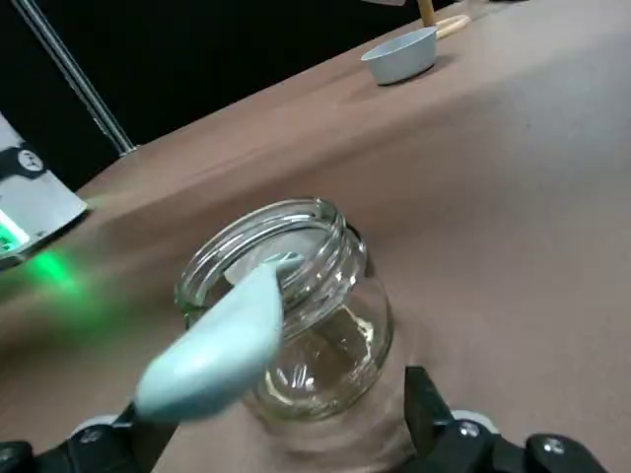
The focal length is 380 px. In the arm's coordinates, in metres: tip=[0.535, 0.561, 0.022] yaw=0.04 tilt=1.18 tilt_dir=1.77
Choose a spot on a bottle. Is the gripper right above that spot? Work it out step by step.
Bottle: at (287, 310)
Spot straight below the gripper: (302, 381)
Gap right in the image ~ 0.013 m, ignoring height (the point only appears left of the landing spot because of the viewpoint)
Gap up in the image ~ -0.006 m, ignoring height (the point only appears above the landing spot because of the viewpoint)
Image right, in the arm's axes = (cos(yaw), sin(yaw)) = (cos(0.04), sin(0.04)) = (0.999, 0.040)
Image up, in the arm's axes = (-sin(yaw), cos(yaw)) = (-0.040, 0.999)
Move = gap right * image right + gap up * image up = 0.013 * (0.999, 0.040) + (-0.006) * (-0.040, 0.999) = (0.013, -0.005) m
New position = tip + move = (0.535, 0.561) + (0.013, -0.005) = (0.548, 0.556) m
Distance to move = sqrt(0.013**2 + (-0.005)**2) = 0.014 m
Lined up (within 0.02 m)? 0.014 < 0.02, so yes
